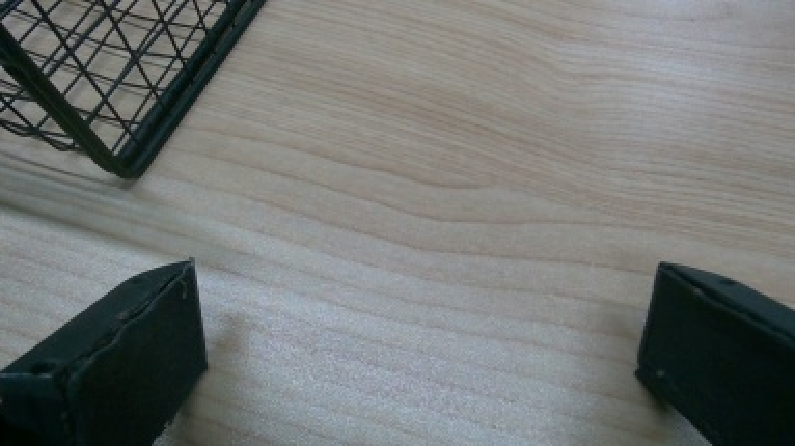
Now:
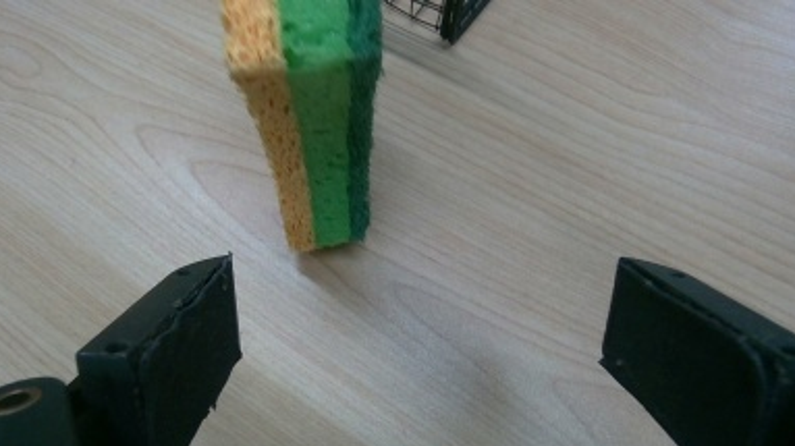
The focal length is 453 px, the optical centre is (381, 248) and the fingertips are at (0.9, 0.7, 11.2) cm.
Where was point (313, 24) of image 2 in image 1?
out of view
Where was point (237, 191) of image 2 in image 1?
out of view
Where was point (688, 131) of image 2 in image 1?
[534, 238]
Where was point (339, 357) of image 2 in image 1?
out of view
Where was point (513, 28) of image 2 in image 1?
[239, 126]
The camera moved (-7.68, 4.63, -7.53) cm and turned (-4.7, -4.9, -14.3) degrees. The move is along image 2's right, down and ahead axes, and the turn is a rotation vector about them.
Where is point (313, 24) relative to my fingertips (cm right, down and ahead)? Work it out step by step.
In image 1: out of view, so can't triangulate
Depth by eye ~ 7.3 cm
Right of the camera = (x - centre x) * depth / focal length = (313 - 381) * 7.3 / 453 = -1.1 cm
Down from the camera = (y - centre y) * depth / focal length = (24 - 248) * 7.3 / 453 = -3.6 cm
Offset = (right, down, depth) - fingertips = (-1.1, -3.6, 7.3) - (0.9, 0.7, 11.2) = (-2.0, -4.3, -3.9) cm
Would closing now pinch that exact spot? no
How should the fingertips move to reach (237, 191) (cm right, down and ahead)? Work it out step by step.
In image 1: out of view, so can't triangulate
Depth by eye ~ 16.6 cm
Right of the camera = (x - centre x) * depth / focal length = (237 - 381) * 16.6 / 453 = -5.3 cm
Down from the camera = (y - centre y) * depth / focal length = (191 - 248) * 16.6 / 453 = -2.1 cm
Offset = (right, down, depth) - fingertips = (-5.3, -2.1, 16.6) - (0.9, 0.7, 11.2) = (-6.2, -2.8, 5.4) cm
Would closing now pinch that exact spot? no
